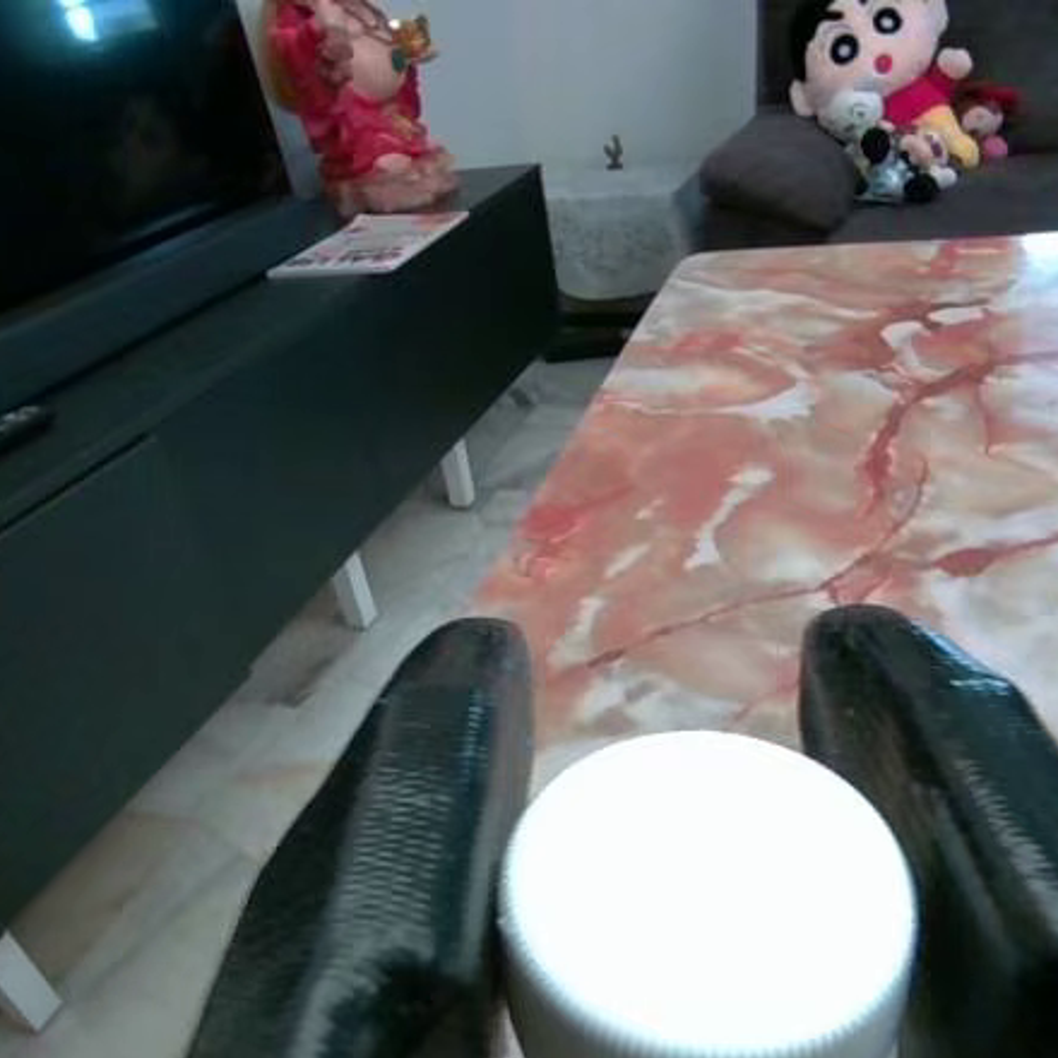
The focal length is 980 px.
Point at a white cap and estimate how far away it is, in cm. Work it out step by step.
Position in the image: (705, 924)
Edges: (503, 942), (914, 942)
Apparent size = 914 − 503 = 411 px
Physical size ≈ 2.6 cm
Depth = focal length × physical size / apparent size = 980 × 2.6 / 411 = 6.2 cm
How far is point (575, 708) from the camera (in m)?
0.290
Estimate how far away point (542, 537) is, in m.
0.377
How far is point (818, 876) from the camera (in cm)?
6.4
